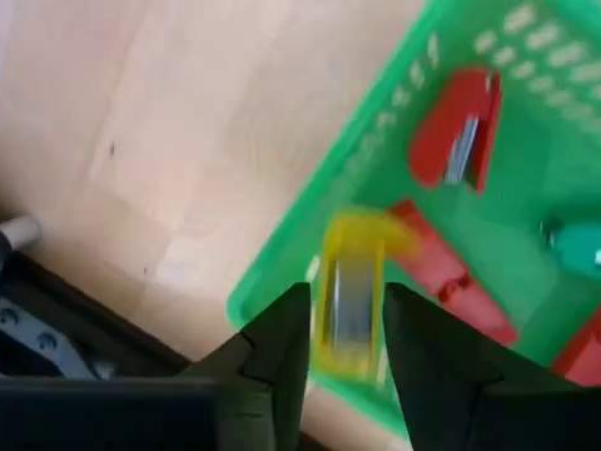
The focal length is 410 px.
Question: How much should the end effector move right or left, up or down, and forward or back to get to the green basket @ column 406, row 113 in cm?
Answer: The TCP reaches the green basket @ column 406, row 113 after a tool-frame translation of 2.5 cm to the right, 4.5 cm up and 5.2 cm forward.

